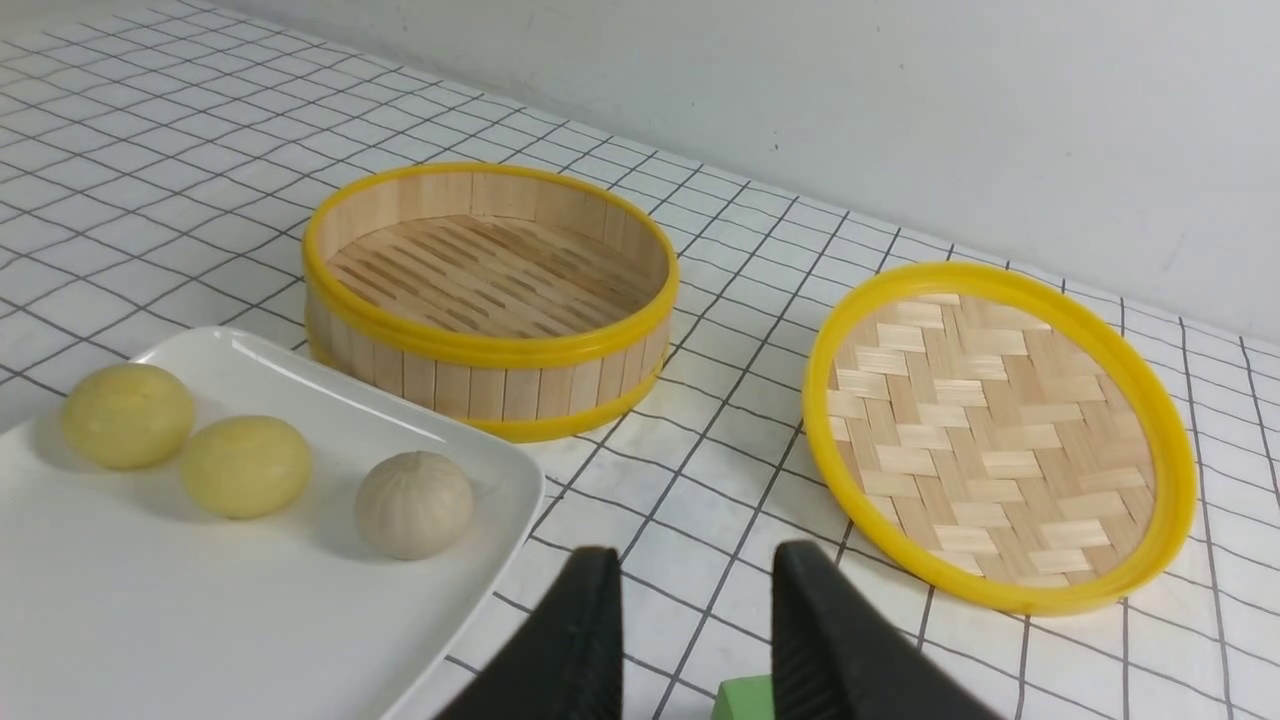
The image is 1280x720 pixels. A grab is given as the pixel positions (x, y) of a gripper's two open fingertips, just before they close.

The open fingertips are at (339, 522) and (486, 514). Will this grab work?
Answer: Yes

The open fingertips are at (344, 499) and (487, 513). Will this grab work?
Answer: Yes

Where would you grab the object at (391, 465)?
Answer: [[330, 519], [493, 508]]

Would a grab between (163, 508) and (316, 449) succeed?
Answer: Yes

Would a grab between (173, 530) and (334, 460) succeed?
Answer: Yes

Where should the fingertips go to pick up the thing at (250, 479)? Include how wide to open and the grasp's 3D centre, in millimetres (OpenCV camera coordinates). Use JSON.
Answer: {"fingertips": [[148, 523], [338, 449]], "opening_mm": 89, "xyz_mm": [-182, 54, 424]}

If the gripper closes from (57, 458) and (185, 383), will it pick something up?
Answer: Yes

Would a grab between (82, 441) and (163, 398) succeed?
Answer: No

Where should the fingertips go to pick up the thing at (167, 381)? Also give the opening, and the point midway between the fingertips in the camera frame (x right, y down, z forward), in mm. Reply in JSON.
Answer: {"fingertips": [[40, 448], [218, 404]], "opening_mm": 77, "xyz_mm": [-241, 27, 434]}

